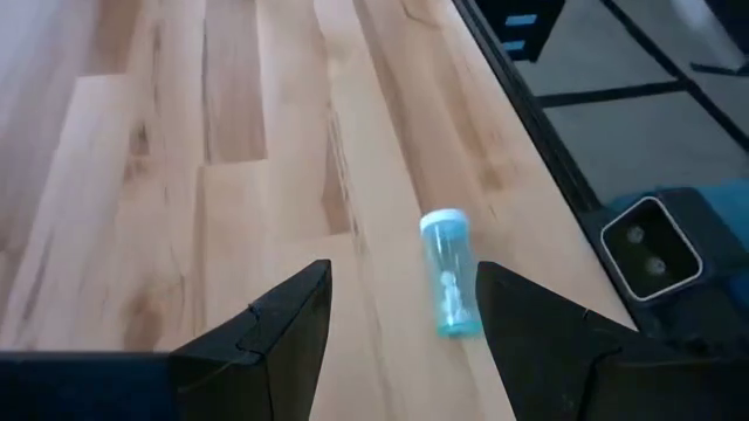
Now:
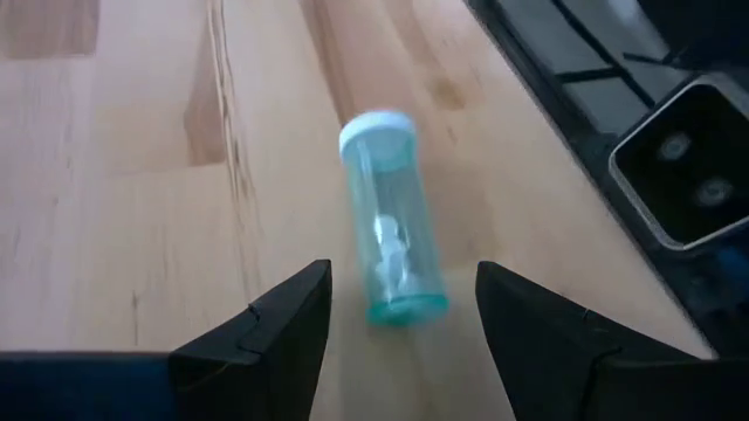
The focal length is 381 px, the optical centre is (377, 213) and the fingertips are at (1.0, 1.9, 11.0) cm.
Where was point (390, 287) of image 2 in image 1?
[450, 315]
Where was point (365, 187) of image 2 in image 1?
[437, 255]
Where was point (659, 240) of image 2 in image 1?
[628, 293]
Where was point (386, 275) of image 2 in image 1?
[448, 308]
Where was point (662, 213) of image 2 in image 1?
[630, 275]
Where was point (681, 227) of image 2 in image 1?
[641, 286]
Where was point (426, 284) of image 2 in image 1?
[471, 314]
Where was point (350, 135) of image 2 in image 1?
[427, 222]
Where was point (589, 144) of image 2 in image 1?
[590, 218]
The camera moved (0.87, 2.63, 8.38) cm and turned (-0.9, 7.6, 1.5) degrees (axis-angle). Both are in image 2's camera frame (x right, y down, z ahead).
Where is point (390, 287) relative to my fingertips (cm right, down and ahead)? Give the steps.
Same point in image 1: (450, 315)
Lens distortion: small
With the camera's turn undone = (450, 315) rotated by (0.9, -7.6, -1.5) degrees = (401, 306)
Parallax in y = 306 - 287 = 19 px
Pixels from centre = 306 - 213 = 93 px
Depth = (focal length · move down - pixels from centre · move ahead) / parallax = (381 · 2.63 - 93 · 8.38) / 19 = (1002.03 - 779.34) / 19 = 222.69 / 19 = 11.7 cm
Right of the camera = (x - centre x) · depth / focal length = (390 - 377) · 11.7 / 381 = 0.4 cm
Down from the camera = (y - centre y) · depth / focal length = (287 - 213) · 11.7 / 381 = 2.3 cm
Offset = (right, down, depth) - fingertips = (0.4, 2.3, 11.7) - (1.0, 1.9, 11.0) = (-0.6, 0.4, 0.7) cm
Would the fingertips close on that exact spot? yes
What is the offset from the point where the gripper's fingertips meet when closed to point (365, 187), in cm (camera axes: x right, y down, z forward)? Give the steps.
Same point in image 1: (437, 255)
Lens distortion: small
With the camera's turn undone = (437, 255) rotated by (0.9, -7.6, -1.5) degrees = (387, 248)
Parallax in y = 248 - 187 = 61 px
Pixels from centre = 248 - 213 = 35 px
Depth = (focal length · move down - pixels from centre · move ahead) / parallax = (381 · 2.63 - 35 · 8.38) / 61 = (1002.03 - 293.3) / 61 = 708.73 / 61 = 11.6 cm
Right of the camera = (x - centre x) · depth / focal length = (365 - 377) · 11.6 / 381 = -0.4 cm
Down from the camera = (y - centre y) · depth / focal length = (187 - 213) · 11.6 / 381 = -0.8 cm
Offset = (right, down, depth) - fingertips = (-0.4, -0.8, 11.6) - (1.0, 1.9, 11.0) = (-1.4, -2.7, 0.6) cm
Would the fingertips close on that exact spot? no
